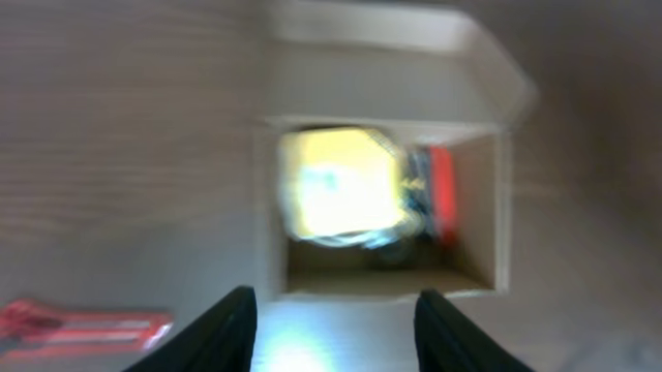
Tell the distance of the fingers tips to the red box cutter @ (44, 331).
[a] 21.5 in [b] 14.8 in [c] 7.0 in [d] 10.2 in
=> b
